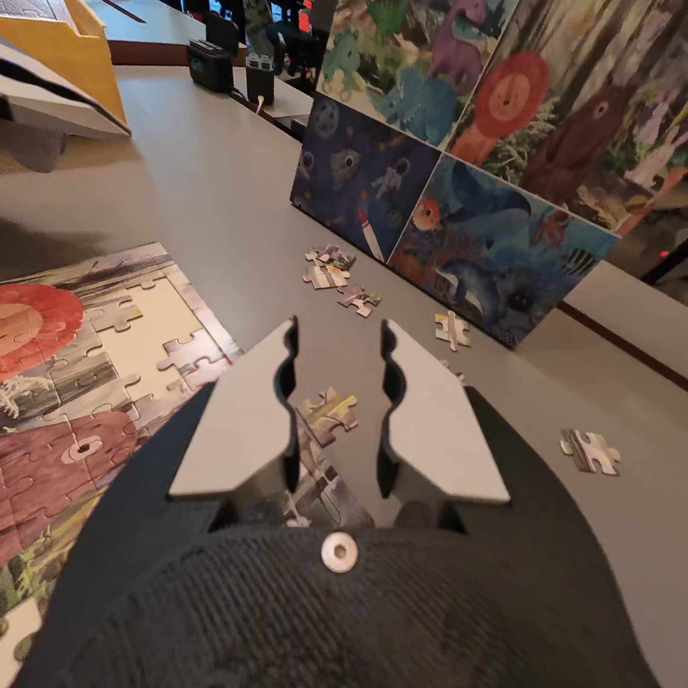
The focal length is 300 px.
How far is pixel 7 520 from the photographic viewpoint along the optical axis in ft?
0.461

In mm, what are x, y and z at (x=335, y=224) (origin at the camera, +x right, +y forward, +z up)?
(-10, 339, 136)

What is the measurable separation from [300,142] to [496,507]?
58.8 centimetres

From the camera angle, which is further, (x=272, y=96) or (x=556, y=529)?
(x=272, y=96)

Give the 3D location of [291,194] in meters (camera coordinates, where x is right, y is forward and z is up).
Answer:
(-0.063, 0.358, 0.180)

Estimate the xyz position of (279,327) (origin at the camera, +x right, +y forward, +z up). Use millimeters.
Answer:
(-27, 122, 7)

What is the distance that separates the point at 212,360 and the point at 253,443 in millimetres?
160

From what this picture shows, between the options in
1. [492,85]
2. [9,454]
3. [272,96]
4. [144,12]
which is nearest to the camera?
[9,454]

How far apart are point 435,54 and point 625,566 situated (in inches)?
15.15

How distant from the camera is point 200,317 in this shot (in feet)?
0.775

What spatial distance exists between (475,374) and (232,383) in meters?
0.220

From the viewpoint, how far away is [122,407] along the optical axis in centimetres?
18.3

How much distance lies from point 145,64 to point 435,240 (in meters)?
0.732

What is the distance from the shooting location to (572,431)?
236 millimetres

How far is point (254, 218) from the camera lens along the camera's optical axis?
1.090 ft

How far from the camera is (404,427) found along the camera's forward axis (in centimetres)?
7.7

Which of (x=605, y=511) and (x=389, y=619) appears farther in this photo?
(x=605, y=511)

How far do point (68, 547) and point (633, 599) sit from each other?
0.305 metres

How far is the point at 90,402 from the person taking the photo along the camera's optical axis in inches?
7.11

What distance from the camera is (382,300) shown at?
0.290m

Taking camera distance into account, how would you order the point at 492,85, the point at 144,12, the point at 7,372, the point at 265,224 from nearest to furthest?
the point at 7,372
the point at 492,85
the point at 265,224
the point at 144,12

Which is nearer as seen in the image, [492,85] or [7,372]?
[7,372]

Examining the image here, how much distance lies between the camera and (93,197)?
0.987 ft
